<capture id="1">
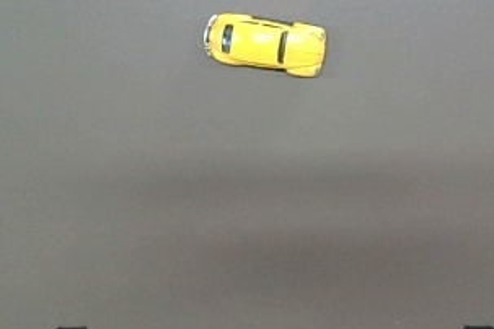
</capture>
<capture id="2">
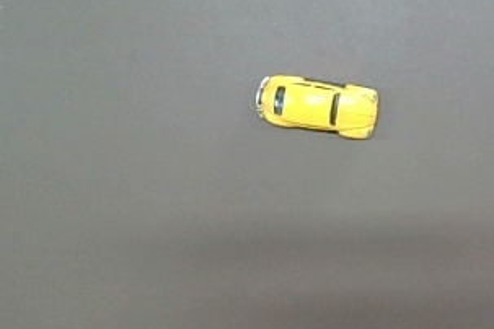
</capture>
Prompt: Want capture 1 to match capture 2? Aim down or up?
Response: Up.

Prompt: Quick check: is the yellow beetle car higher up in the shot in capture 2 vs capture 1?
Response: No.

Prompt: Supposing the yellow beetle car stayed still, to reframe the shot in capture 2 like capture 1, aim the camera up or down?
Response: Down.

